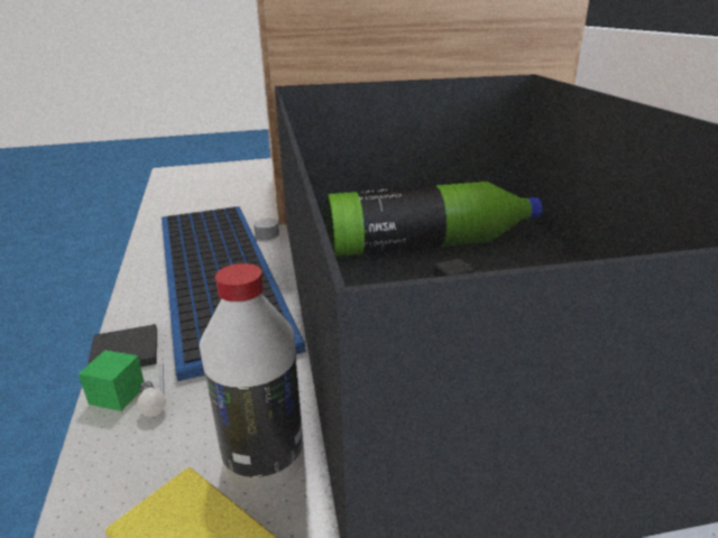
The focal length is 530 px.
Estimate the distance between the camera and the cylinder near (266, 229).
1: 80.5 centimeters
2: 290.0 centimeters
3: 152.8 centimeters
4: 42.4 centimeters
1
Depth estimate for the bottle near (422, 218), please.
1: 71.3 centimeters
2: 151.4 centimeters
1
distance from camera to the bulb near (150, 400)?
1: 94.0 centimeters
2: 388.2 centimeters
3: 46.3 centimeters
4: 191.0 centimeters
3
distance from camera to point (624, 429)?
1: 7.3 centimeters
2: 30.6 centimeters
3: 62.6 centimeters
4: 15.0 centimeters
2
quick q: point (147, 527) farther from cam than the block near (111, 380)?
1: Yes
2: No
2
